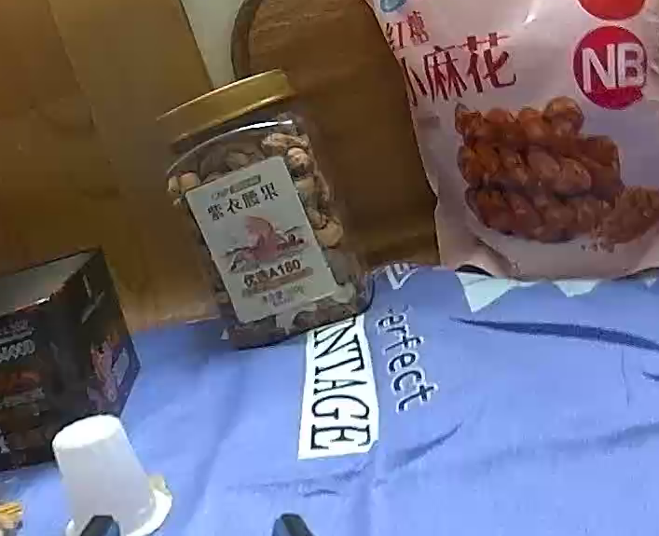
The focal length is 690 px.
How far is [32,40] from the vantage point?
1.360 ft

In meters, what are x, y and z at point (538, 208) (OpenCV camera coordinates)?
(0.107, -0.032, 0.345)

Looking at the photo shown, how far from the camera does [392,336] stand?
339mm

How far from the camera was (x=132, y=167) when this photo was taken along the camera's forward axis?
17.57 inches

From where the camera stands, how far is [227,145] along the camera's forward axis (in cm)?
35.6

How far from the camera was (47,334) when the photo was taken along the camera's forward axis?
0.949 ft

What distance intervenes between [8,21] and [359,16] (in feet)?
0.742

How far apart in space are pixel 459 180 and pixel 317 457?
0.631ft

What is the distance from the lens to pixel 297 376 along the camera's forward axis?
332 mm

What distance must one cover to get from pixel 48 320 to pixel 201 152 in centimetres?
12.3

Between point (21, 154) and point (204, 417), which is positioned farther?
point (21, 154)

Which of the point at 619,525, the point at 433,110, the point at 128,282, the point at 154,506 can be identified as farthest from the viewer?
the point at 128,282

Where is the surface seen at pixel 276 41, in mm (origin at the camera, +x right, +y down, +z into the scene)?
(-29, -143, 422)

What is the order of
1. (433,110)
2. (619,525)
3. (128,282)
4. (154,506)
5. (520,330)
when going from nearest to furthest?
(619,525) → (154,506) → (520,330) → (433,110) → (128,282)

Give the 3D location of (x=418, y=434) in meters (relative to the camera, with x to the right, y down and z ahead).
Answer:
(0.034, 0.061, 0.253)

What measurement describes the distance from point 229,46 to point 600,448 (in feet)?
1.087

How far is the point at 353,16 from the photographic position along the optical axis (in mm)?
411

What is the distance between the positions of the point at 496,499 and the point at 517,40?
0.715ft

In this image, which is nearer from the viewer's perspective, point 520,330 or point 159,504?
point 159,504

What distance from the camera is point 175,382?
14.24 inches

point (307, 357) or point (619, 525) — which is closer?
point (619, 525)

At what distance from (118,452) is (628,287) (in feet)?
0.790

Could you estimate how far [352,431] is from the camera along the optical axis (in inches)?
10.59
